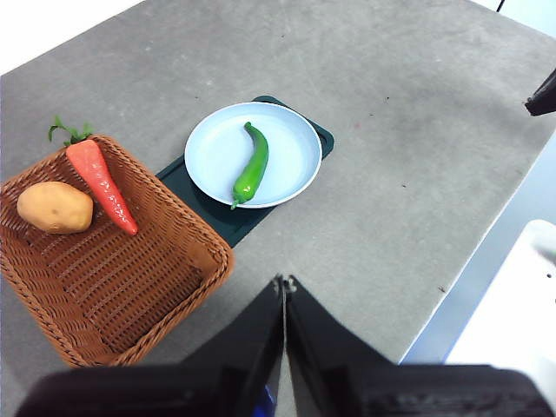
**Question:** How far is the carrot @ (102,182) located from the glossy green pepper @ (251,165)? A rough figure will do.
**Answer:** Approx. 8 inches.

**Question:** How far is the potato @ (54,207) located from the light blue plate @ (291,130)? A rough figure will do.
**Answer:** Approx. 14 inches.

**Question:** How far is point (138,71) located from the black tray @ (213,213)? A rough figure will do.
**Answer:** Approx. 13 inches.

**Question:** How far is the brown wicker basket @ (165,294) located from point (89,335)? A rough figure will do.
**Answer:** Approx. 4 inches.

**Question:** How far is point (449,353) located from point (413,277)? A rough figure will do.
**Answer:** Approx. 4 inches.

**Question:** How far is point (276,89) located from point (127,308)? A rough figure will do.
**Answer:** Approx. 17 inches.

